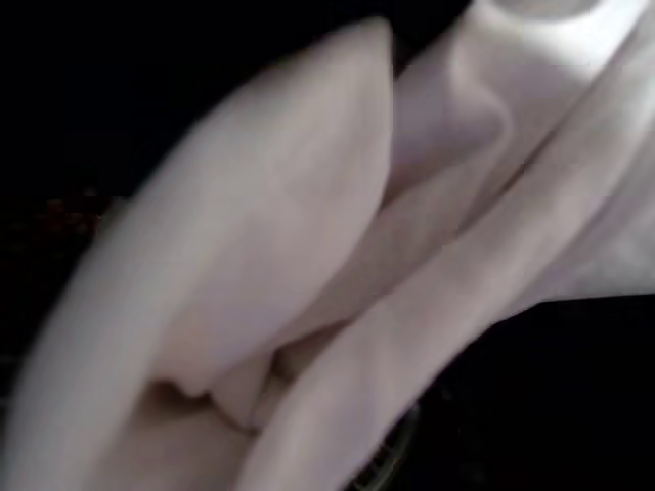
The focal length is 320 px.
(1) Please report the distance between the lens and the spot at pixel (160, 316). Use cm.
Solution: Approximately 8.4cm.
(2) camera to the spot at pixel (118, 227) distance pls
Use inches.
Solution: Approximately 3.3in.
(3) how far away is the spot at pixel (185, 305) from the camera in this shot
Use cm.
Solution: Approximately 8.5cm.
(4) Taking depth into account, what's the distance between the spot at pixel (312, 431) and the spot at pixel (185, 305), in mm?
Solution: Approximately 46mm.
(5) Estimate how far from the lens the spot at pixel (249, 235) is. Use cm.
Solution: Approximately 8.3cm.
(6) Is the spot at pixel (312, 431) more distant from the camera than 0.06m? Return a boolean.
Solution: True
